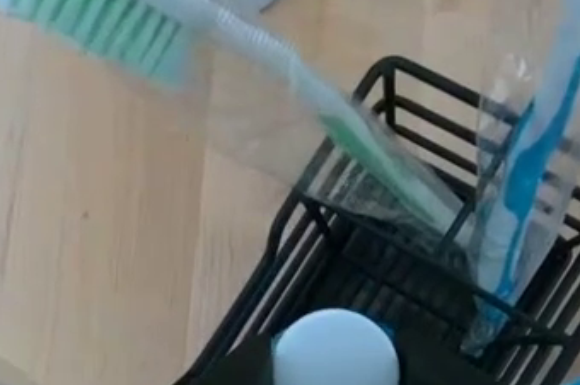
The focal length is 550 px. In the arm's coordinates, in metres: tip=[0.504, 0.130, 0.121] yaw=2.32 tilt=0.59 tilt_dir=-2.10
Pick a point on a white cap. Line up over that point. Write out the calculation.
White cap: at (335, 367)
Going straight down, the gripper lands at: (328, 352)
Offset right in the picture ≈ 0.003 m
Offset up in the picture ≈ -0.003 m
Picture right, in the arm's axes = (cos(yaw), sin(yaw)) = (cos(2.32), sin(2.32)) = (-0.681, 0.732)
Picture up, in the arm's axes = (-sin(yaw), cos(yaw)) = (-0.732, -0.681)
Move = offset right × picture right + offset up × picture up = 0.003 × (-0.681, 0.732) + (-0.003) × (-0.732, -0.681) = (0.000, 0.004) m
Goal = tip + move = (0.504, 0.130) + (0.000, 0.004) = (0.504, 0.134) m
Distance to move = √(0.000² + 0.004²) = 0.004 m
Lined up already (within 0.02 m)? 0.004 < 0.02, so yes
